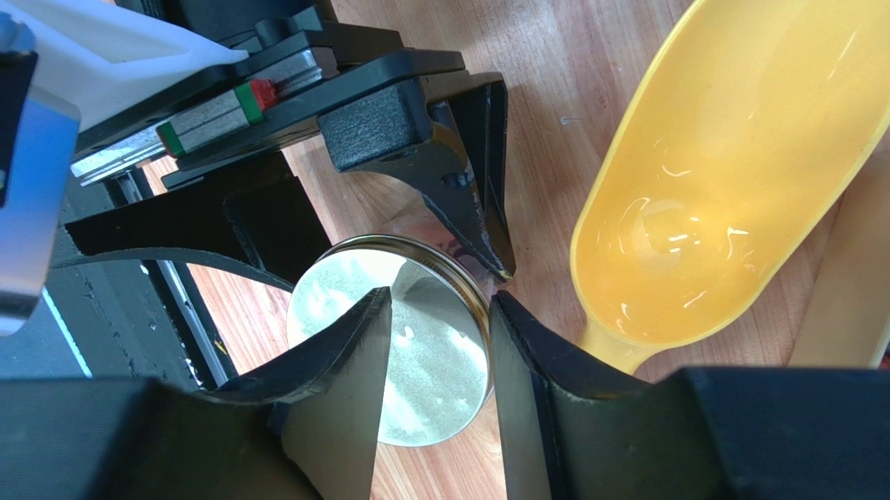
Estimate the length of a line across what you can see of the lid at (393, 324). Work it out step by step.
Physical size ≈ 7.8 cm
Opposite edges: (327, 253), (476, 413)
Size in pixels = √((476 − 327)² + (413 − 253)²) = 219 px
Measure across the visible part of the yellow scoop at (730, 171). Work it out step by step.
Physical size ≈ 6.0 cm
Opposite edges: (630, 104), (813, 226)
Size in pixels = √((813 − 630)² + (226 − 104)²) = 220 px
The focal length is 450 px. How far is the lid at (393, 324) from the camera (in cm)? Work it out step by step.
Distance = focal length × physical size ÷ size in pixels = 450 × 7.8 ÷ 219 = 16.0 cm
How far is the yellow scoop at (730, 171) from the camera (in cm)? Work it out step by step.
Distance = focal length × physical size ÷ size in pixels = 450 × 6.0 ÷ 220 = 12.3 cm
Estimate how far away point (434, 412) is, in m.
0.163
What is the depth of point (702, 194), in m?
0.152
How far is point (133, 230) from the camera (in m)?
0.137
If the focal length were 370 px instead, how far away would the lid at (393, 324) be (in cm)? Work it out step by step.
Distance = focal length × physical size ÷ size in pixels = 370 × 7.8 ÷ 219 = 13.2 cm
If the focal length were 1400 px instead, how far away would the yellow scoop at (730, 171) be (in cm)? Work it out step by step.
Distance = focal length × physical size ÷ size in pixels = 1400 × 6.0 ÷ 220 = 38.2 cm
